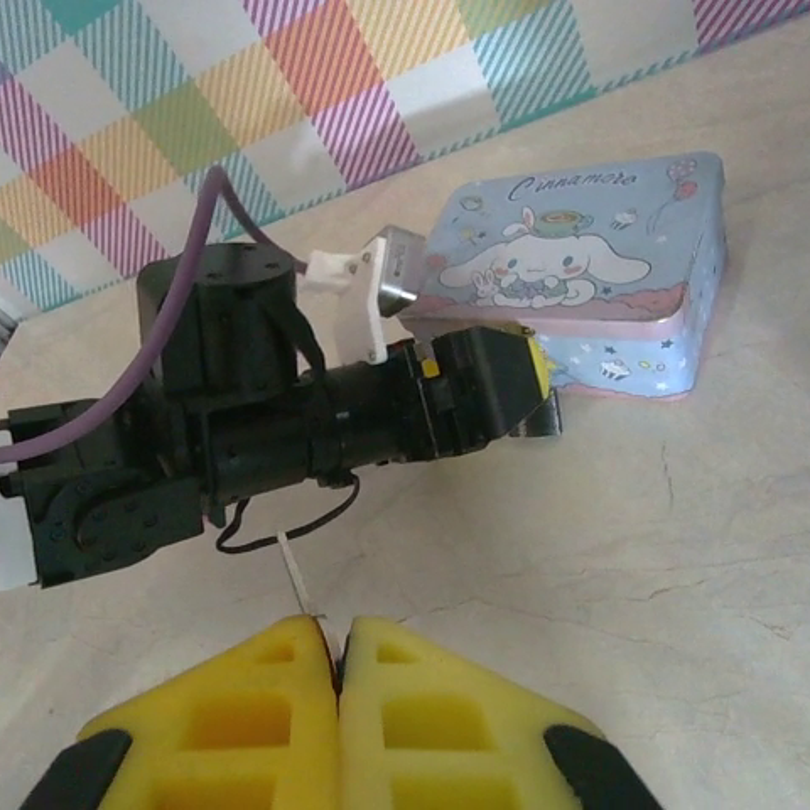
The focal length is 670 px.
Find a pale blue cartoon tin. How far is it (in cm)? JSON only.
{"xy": [596, 257], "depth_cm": 37.6}
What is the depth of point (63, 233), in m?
0.856
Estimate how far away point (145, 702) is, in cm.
6.9
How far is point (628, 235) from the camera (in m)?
0.372
